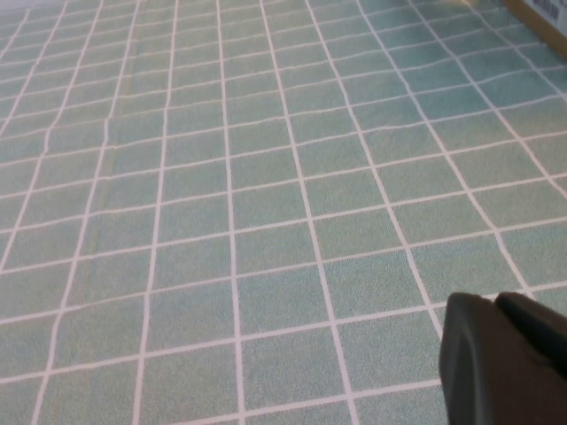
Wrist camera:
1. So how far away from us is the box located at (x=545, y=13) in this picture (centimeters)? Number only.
42.2
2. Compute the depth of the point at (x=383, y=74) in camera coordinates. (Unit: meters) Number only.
0.438
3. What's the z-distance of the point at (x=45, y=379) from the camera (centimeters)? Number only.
26.7
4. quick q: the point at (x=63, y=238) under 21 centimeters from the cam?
no
